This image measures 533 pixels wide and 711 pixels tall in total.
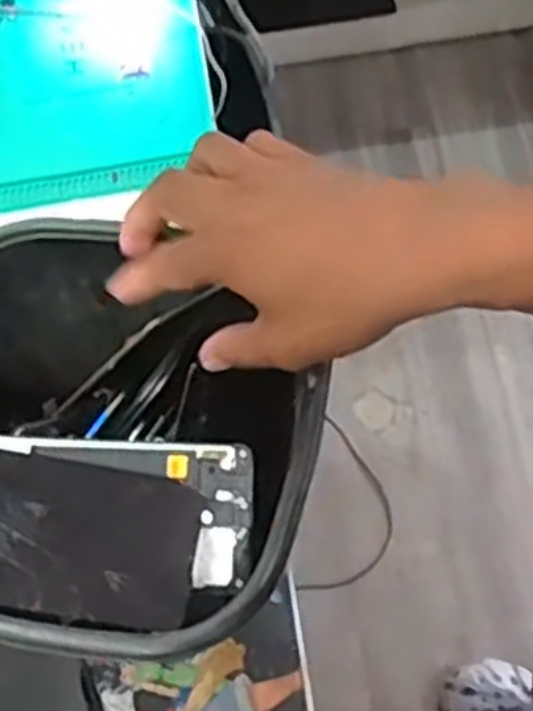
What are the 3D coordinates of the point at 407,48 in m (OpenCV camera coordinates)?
(0.277, -0.603, 1.867)

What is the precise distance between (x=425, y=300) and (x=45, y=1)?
2.108 feet

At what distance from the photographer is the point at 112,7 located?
856 mm

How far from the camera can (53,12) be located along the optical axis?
86.7 cm

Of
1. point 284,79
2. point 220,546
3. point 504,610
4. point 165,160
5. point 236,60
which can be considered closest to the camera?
point 220,546

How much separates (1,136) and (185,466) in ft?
1.554

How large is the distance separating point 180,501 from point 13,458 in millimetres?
81

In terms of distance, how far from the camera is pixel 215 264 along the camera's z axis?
40.6cm

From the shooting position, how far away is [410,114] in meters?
1.843

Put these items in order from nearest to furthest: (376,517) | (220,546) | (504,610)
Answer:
(220,546) < (504,610) < (376,517)

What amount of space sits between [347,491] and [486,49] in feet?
3.047

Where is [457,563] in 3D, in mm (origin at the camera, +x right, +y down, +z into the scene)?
(290, 318, 1399)

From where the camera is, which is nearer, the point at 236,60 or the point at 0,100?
the point at 0,100

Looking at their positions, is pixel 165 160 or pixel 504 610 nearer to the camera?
pixel 165 160

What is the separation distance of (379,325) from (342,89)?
1.541 meters

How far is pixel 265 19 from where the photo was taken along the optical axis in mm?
1812

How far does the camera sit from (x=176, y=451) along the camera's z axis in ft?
1.490

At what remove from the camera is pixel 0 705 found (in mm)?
589

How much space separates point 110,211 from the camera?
2.538 ft

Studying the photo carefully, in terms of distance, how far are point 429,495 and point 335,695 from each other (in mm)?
385

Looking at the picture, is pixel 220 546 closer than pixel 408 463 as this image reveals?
Yes

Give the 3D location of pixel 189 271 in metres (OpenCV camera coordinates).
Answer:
(-0.034, -0.037, 0.419)

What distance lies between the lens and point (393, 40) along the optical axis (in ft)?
6.110
